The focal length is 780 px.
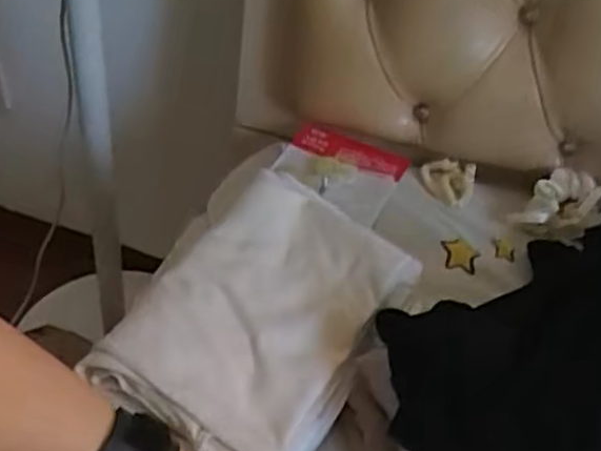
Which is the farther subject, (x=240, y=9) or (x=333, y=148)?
(x=333, y=148)

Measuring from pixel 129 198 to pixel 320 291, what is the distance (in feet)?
1.92

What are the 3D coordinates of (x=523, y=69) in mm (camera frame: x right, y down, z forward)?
(218, -152, 767)

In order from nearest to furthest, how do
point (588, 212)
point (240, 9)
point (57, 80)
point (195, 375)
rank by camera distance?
point (195, 375) → point (240, 9) → point (588, 212) → point (57, 80)

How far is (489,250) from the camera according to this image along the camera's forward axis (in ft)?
2.45

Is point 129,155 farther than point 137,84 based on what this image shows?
Yes

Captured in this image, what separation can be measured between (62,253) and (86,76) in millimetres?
411

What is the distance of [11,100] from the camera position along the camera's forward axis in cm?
109.2

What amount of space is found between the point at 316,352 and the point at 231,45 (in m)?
0.35

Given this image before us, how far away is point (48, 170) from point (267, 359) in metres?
0.72

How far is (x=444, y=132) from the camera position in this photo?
809 millimetres

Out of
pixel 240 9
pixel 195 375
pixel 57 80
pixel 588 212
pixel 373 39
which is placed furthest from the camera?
pixel 57 80

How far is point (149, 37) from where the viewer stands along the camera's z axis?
0.82 metres

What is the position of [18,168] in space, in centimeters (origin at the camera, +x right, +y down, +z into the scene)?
(-43.5, -8.8, 118.9)

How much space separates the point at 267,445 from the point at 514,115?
17.32 inches

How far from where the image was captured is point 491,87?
2.556 ft

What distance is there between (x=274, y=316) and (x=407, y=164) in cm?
31.6

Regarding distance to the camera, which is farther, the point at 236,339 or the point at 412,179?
the point at 412,179

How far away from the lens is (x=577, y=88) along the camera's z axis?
75.1 cm

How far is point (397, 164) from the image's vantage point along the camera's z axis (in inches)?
32.39

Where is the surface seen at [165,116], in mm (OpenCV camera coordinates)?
(-162, -131, 931)

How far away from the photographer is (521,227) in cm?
75.9

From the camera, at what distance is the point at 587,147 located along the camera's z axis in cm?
78.2
